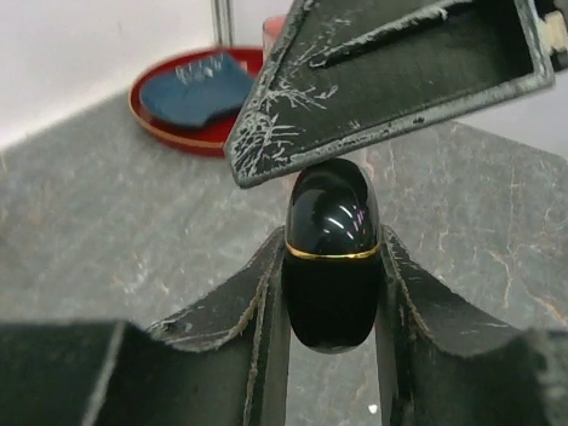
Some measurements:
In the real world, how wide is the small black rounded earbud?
Around 0.023 meters
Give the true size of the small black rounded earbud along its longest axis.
Around 0.049 meters
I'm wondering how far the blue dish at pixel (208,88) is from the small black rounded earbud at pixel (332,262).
Around 0.644 meters
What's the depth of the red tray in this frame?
Around 0.633 meters
